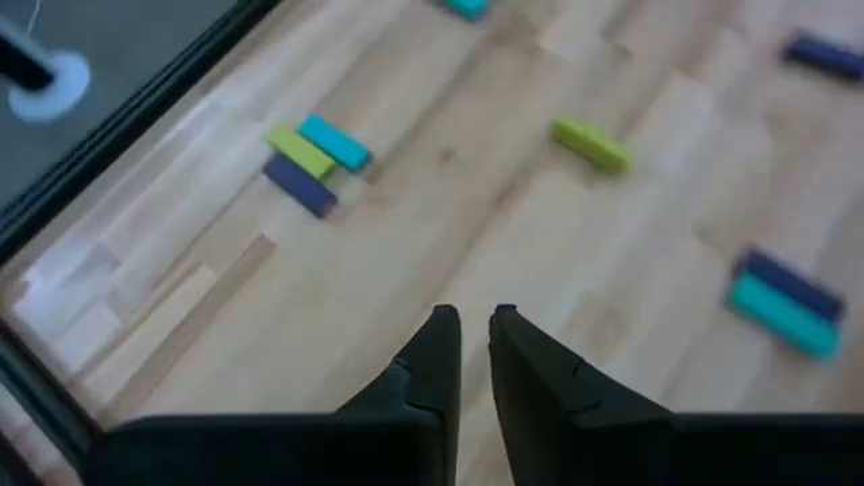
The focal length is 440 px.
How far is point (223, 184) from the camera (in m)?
0.425
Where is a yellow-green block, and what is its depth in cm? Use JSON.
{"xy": [299, 149], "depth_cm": 41.3}
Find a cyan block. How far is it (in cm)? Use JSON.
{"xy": [766, 305], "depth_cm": 32.9}
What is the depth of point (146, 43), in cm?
165.3
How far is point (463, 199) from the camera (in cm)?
39.7
